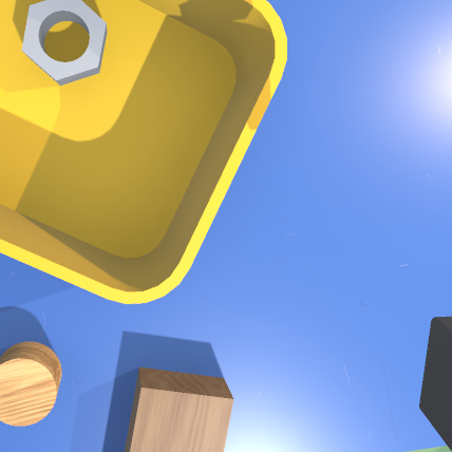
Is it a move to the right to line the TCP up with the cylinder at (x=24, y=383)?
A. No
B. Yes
A
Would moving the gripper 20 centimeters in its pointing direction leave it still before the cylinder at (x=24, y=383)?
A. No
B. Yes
A
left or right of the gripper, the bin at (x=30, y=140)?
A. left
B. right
A
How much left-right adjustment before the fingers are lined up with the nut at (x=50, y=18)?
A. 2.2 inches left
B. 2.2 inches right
A
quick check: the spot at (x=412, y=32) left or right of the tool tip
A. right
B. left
A
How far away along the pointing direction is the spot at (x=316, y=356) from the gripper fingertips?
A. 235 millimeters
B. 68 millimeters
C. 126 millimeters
C
